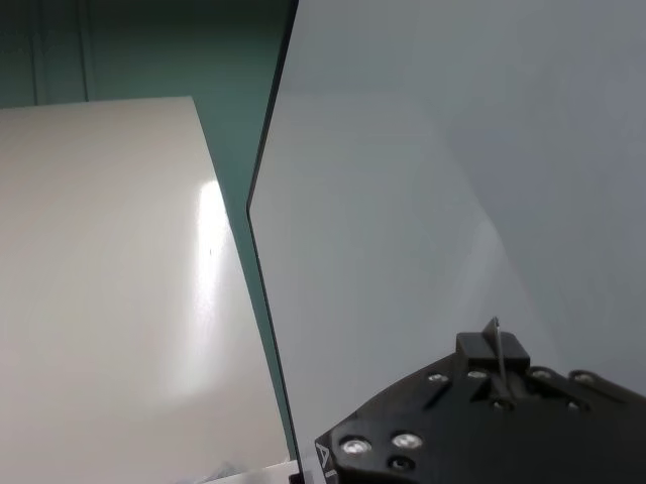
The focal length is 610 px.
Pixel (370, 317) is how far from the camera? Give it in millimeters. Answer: 483 mm
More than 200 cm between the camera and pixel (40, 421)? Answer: No
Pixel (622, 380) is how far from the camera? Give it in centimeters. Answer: 23.6 cm
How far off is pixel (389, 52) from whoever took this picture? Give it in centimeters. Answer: 39.8 cm
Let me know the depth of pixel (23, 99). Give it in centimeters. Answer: 171.3 cm
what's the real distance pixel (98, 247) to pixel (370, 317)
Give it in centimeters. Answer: 106.9 cm
